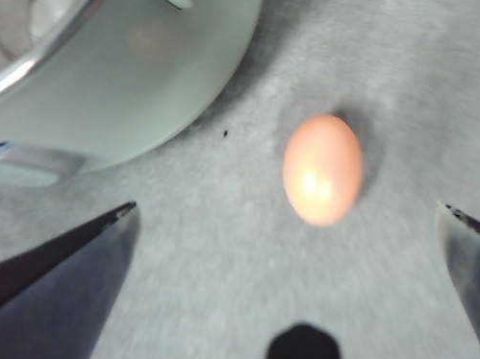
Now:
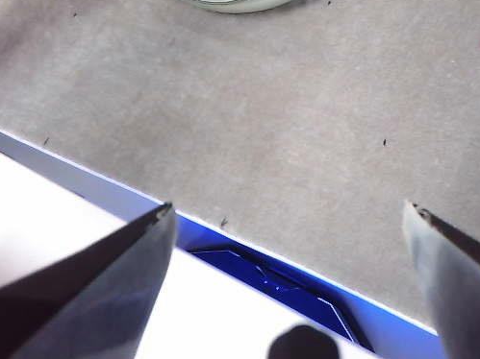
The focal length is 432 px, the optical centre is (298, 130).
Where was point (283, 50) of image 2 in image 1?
[157, 221]
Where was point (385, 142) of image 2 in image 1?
out of view
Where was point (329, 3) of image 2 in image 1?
[225, 134]
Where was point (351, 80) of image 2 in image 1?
[262, 284]
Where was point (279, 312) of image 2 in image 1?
out of view
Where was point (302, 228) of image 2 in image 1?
out of view
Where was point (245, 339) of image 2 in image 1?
out of view
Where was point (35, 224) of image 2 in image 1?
out of view
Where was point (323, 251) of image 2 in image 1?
out of view
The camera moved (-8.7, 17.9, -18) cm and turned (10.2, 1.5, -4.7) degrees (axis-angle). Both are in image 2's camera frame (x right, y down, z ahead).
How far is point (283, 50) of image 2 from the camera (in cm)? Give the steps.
In image 1: (157, 221)
Lens distortion: small
Corrected for the turn = (157, 221) rotated by (-10.2, -1.5, 4.7) degrees = (126, 293)
Parallax in y = 293 - 50 = 243 px
Pixels from centre = 293 - 130 = 163 px
Depth = (focal length · move down - pixels from centre · move ahead) / parallax = (432 · 17.9 - 163 · (-18)) / 243 = (7732.8 - (-2934)) / 243 = 10666.8 / 243 = 43.9 cm
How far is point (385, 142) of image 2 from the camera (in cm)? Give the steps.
In image 1: out of view, so can't triangulate
Depth by eye ≈ 38.7 cm
